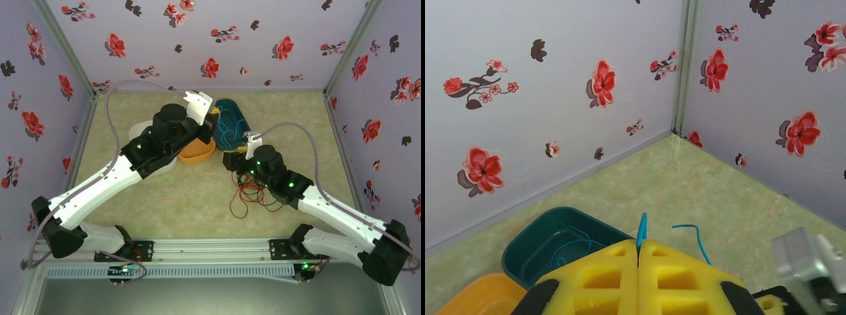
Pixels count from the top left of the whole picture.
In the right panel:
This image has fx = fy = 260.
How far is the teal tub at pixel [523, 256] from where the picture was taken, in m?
0.478
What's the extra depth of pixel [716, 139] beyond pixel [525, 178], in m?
0.198
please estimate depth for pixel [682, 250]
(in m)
0.520
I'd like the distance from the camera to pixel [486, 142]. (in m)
0.519
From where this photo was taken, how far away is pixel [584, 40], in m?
0.556
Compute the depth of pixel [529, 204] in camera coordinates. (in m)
0.622
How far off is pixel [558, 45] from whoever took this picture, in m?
0.526
